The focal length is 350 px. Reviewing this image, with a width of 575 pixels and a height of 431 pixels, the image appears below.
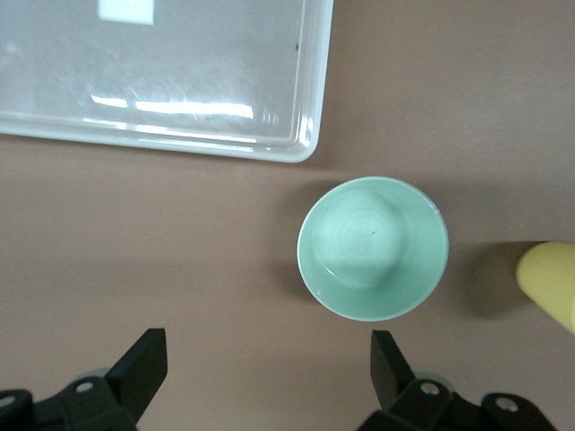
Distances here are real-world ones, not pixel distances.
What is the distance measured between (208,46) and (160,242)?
0.179m

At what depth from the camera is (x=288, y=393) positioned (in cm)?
35.6

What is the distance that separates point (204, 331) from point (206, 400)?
0.078 metres

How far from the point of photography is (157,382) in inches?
5.62

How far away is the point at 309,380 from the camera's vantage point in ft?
1.158

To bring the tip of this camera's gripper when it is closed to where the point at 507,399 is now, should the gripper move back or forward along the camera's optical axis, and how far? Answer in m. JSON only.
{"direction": "back", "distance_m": 0.068}

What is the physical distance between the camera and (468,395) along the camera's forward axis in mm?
357

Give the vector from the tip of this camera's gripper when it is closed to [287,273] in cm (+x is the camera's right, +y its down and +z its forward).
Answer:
(0.7, -1.1, 16.7)

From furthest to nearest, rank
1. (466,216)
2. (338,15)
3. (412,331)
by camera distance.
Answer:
(412,331), (466,216), (338,15)

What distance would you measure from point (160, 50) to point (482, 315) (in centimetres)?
38.4

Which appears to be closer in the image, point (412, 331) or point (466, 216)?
point (466, 216)

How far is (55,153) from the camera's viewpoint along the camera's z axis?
1.010ft

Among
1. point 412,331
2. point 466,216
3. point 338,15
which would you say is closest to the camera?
point 338,15

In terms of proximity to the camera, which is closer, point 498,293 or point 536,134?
point 536,134

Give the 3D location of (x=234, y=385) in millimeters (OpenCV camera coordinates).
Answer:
(-57, 170, 354)

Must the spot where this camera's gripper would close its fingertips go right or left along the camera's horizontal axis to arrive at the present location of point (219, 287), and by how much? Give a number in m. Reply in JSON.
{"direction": "left", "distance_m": 0.057}

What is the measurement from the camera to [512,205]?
1.043 feet

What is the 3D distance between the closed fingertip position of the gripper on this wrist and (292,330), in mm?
185

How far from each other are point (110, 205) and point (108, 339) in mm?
137

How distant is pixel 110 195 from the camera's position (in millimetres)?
315

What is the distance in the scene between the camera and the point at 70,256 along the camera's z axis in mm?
327

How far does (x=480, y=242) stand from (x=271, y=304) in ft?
0.675

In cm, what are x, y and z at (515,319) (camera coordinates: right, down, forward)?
(22.2, 9.8, 34.0)

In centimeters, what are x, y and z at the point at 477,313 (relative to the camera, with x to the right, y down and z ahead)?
(18.4, 9.3, 33.9)

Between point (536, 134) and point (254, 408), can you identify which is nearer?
point (536, 134)

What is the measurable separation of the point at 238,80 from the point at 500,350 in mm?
361

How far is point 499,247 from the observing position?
0.326 m
